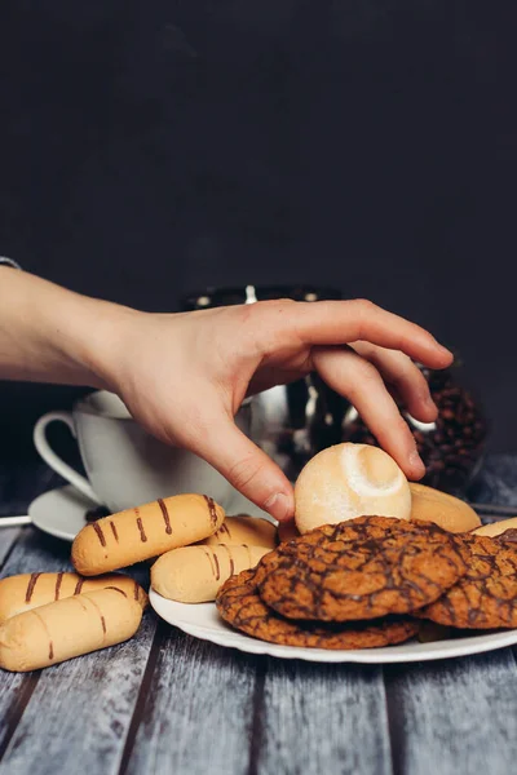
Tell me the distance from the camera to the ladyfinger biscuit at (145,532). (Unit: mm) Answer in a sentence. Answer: Along the camera's viewing axis, the ladyfinger biscuit at (145,532) is 646 millimeters out.
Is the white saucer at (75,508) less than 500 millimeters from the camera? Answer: no
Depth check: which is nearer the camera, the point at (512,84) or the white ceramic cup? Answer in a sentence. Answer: Looking at the point at (512,84) and the white ceramic cup, the camera sits closer to the white ceramic cup.
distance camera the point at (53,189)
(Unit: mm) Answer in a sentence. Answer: The estimated depth of the point at (53,189) from the camera is 1038 millimeters.
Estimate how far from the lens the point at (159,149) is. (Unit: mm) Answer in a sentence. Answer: Looking through the camera, the point at (159,149) is about 1044 millimeters away.
